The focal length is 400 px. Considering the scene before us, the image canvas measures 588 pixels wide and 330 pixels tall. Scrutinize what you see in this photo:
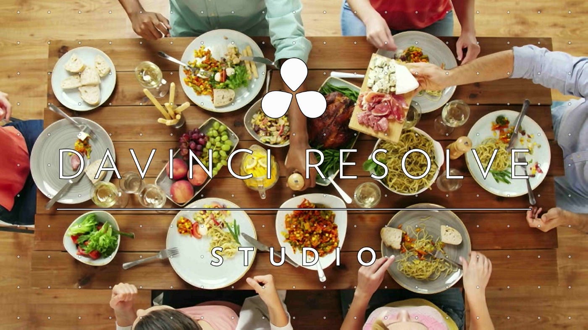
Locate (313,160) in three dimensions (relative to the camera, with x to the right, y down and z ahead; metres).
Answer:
(0.06, -0.01, 1.26)

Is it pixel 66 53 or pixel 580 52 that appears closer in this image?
pixel 66 53

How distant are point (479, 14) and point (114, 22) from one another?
1.96 m

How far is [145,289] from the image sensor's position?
1305mm

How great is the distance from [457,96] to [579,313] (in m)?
1.45

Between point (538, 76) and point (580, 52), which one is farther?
point (580, 52)

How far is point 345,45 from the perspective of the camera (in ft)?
4.52

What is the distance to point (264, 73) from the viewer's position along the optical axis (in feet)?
4.40

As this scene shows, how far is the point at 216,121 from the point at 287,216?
0.39 metres

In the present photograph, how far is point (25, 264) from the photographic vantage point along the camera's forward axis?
2051 mm

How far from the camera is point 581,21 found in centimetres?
214

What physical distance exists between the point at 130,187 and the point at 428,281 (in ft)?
3.31

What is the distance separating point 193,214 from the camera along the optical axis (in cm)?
130

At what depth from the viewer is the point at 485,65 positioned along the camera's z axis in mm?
1260

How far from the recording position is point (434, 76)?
124 centimetres

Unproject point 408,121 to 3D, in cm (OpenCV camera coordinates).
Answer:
(37, -14, 130)

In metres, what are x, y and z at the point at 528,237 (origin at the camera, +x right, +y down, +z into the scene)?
(0.77, 0.24, 1.31)

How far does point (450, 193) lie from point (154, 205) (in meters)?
0.97

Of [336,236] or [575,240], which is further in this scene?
[575,240]

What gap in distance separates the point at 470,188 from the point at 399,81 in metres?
0.43

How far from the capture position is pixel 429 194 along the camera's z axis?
4.31 ft
